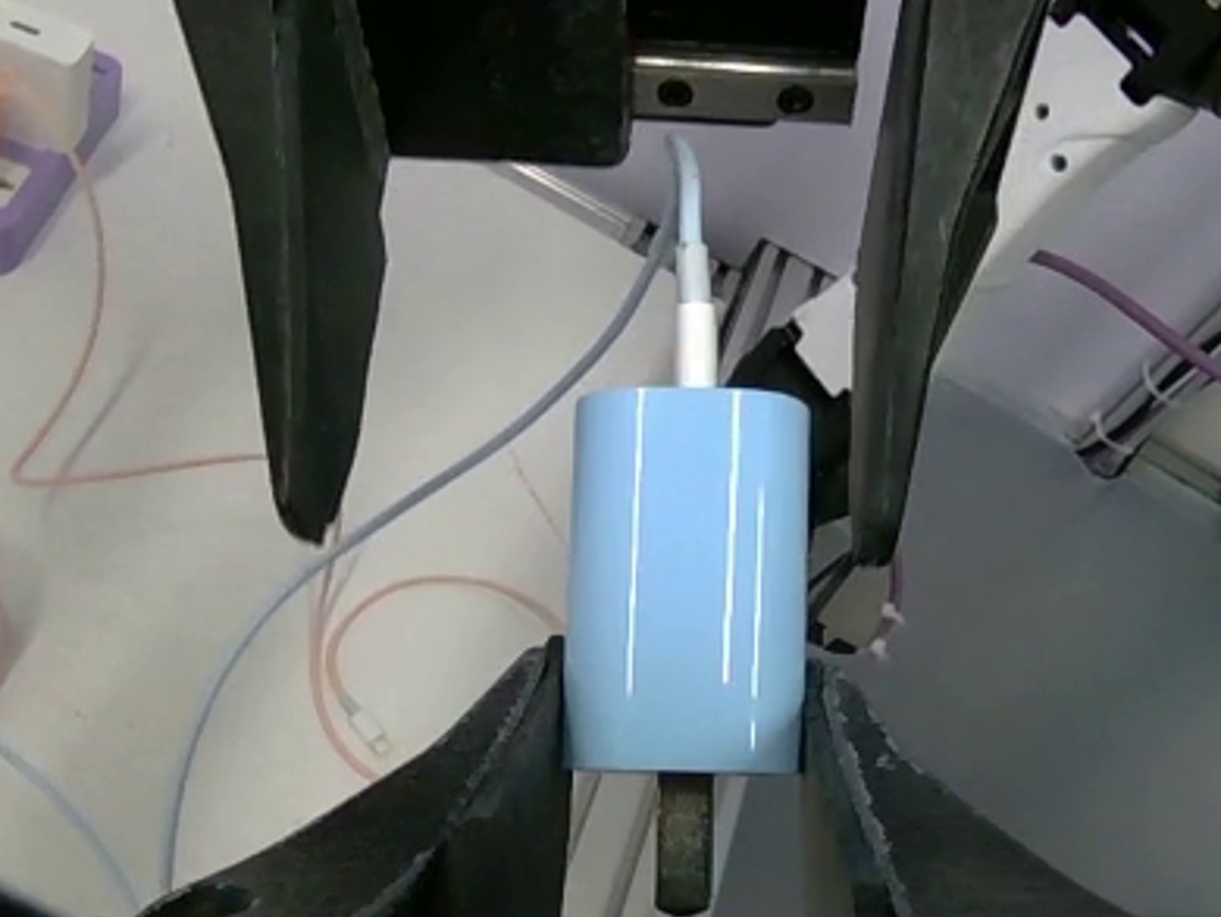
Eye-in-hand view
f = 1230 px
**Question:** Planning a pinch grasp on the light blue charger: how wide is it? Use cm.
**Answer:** roughly 2.6 centimetres

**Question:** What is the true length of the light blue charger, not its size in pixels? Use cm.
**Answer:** Approximately 4.1 centimetres.

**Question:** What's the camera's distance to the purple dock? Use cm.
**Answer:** Maybe 60.4 centimetres.

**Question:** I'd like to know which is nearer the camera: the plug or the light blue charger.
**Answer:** Pretty sure it's the light blue charger.

